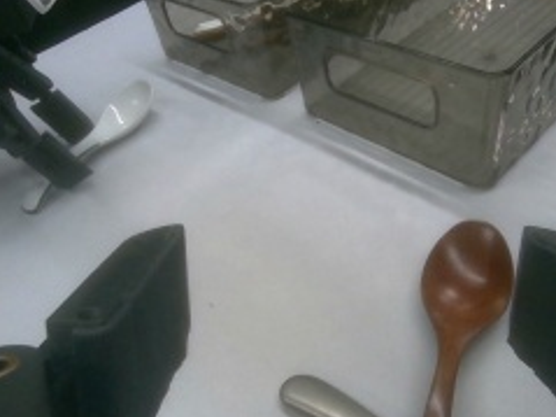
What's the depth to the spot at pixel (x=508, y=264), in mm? ~234 millimeters.
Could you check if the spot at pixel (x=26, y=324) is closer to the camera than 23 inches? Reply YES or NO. YES.
